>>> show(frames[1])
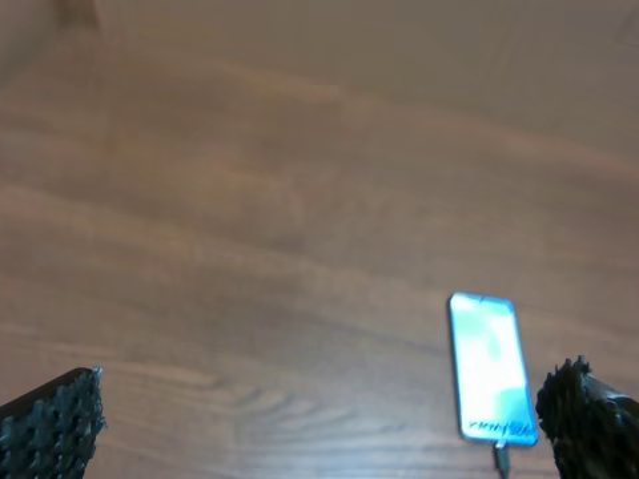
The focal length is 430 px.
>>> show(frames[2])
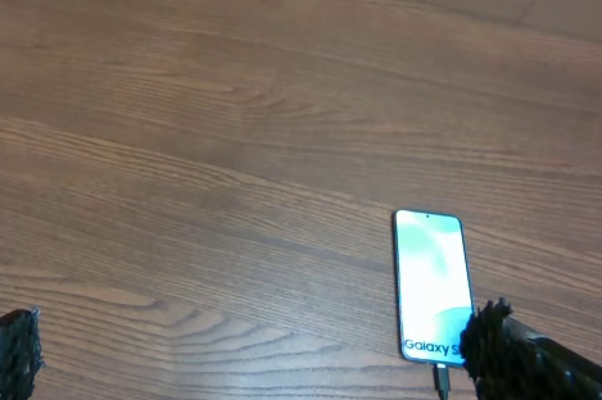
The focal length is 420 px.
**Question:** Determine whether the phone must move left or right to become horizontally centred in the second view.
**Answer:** Left.

